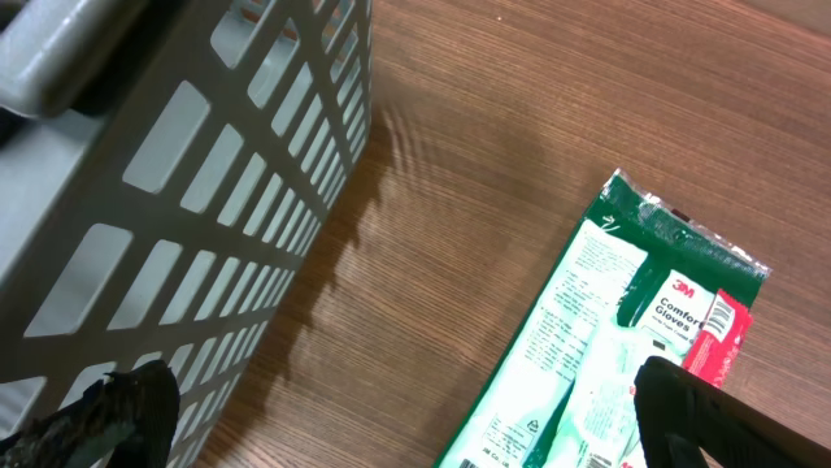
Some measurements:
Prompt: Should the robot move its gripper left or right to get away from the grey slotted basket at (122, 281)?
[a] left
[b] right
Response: b

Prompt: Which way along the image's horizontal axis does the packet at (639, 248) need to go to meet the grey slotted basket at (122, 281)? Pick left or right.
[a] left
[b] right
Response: a

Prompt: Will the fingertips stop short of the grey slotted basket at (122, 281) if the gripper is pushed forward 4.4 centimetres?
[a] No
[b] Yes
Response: a

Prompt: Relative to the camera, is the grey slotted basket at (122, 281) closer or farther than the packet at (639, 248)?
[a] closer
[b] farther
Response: a

